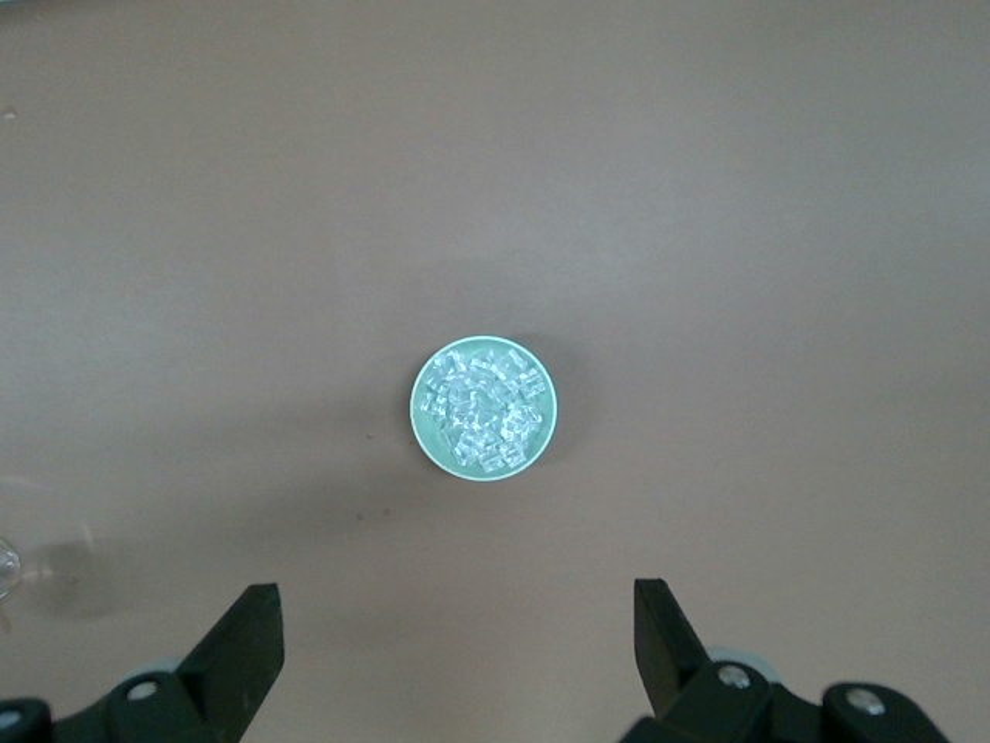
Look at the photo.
* **width across the green bowl at pixel (x=472, y=347) (millimeters):** 134
